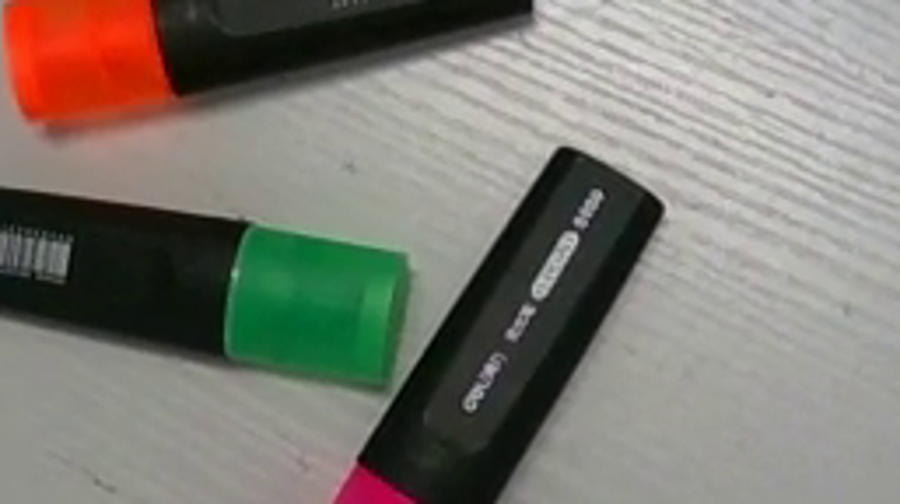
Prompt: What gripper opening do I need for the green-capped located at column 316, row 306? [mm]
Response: That'd be about 33mm.

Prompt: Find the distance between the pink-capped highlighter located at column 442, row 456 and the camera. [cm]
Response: The pink-capped highlighter located at column 442, row 456 sits about 26.0cm away.

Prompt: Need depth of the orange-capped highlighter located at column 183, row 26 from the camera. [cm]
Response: Close to 26.6cm.

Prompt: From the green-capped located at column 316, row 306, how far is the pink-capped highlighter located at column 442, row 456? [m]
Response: Roughly 0.037m.

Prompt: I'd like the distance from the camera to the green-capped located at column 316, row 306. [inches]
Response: It's about 10.4in away.

